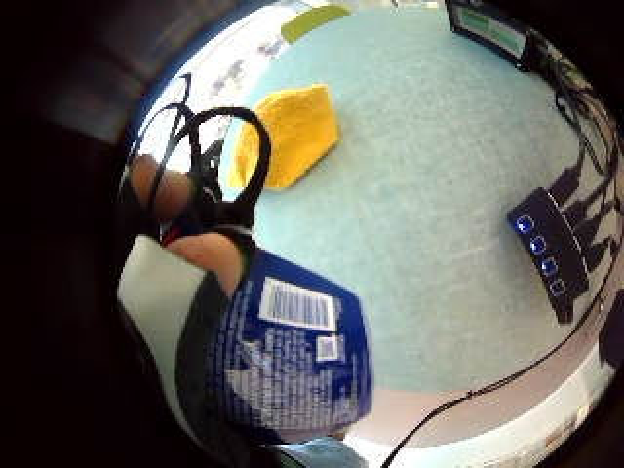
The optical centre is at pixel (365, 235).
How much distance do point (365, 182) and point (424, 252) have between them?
0.270 feet

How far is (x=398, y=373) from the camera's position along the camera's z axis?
0.498 feet

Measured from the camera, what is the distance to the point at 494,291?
10.0 cm

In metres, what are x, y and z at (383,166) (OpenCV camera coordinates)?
(0.016, -0.063, 0.136)

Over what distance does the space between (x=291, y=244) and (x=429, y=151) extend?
0.610 ft

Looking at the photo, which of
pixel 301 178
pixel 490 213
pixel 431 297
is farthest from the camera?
pixel 301 178

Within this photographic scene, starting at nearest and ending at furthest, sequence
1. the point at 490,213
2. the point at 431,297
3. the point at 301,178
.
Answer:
the point at 490,213 < the point at 431,297 < the point at 301,178

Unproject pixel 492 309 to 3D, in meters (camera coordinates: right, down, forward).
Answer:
(0.112, 0.065, 0.102)

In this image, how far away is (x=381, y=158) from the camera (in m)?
0.135

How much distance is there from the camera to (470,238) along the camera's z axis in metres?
0.108

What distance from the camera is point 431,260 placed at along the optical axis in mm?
126

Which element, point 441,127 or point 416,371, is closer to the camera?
point 441,127

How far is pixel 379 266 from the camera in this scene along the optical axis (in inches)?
5.82

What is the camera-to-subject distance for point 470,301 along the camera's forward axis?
112 millimetres

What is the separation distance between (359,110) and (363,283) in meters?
0.185

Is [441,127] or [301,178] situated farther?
[301,178]

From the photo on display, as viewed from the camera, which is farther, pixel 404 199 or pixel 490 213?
pixel 404 199

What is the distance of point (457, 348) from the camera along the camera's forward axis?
120mm

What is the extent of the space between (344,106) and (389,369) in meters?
0.329

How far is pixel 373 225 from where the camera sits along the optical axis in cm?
14.6

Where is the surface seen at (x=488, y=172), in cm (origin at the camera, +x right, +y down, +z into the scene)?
(9.5, -4.9, 9.3)

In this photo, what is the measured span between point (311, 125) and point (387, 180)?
8.9cm

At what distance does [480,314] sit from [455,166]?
131mm
